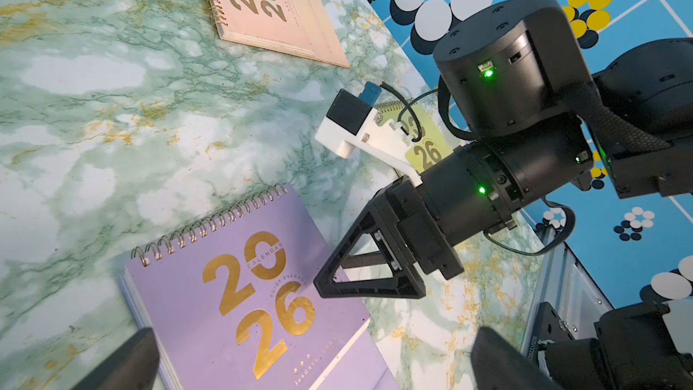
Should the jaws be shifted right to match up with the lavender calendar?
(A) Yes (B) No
B
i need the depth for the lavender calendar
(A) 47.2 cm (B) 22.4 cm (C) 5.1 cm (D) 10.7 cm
B
